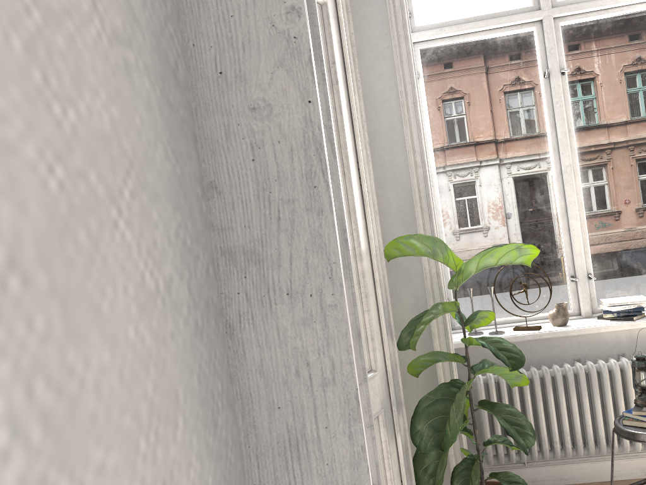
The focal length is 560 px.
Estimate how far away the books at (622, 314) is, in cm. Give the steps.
Endpoints: (603, 315), (643, 311)
True span ≈ 24.5 cm
Apparent span = √((643 − 603)² + (315 − 311)²) = 40 px
Distance = focal length × true span ÷ apparent span = 560 × 24.5 ÷ 40 = 343.0 cm
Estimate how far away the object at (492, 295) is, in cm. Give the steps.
Endpoints: (493, 286), (495, 335)
True span ≈ 30.3 cm
Apparent span = √((495 − 493)² + (335 − 286)²) = 49 px
Distance = focal length × true span ÷ apparent span = 560 × 30.3 ÷ 49 = 346.3 cm
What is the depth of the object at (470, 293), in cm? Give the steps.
Endpoints: (467, 288), (478, 335)
True span ≈ 29.8 cm
Apparent span = √((478 − 467)² + (335 − 288)²) = 48 px
Distance = focal length × true span ÷ apparent span = 560 × 29.8 ÷ 48 = 347.7 cm
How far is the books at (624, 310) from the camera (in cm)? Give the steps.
Endpoints: (602, 311), (644, 309)
True span ≈ 25.2 cm
Apparent span = √((644 − 602)² + (311 − 309)²) = 42 px
Distance = focal length × true span ÷ apparent span = 560 × 25.2 ÷ 42 = 336.0 cm
